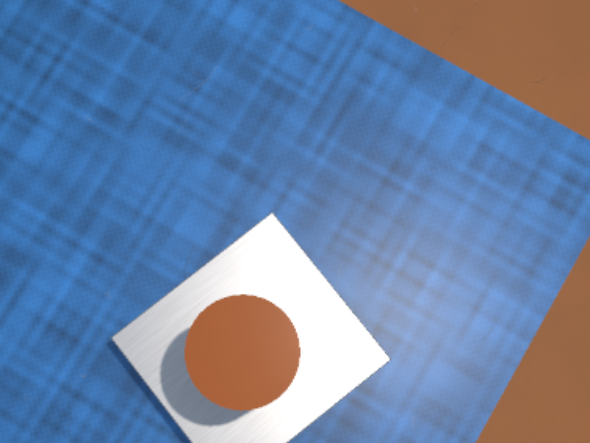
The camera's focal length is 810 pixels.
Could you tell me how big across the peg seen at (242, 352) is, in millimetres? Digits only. 36
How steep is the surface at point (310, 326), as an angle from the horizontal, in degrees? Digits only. 0
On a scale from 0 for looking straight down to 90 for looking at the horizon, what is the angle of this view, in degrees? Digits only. 12
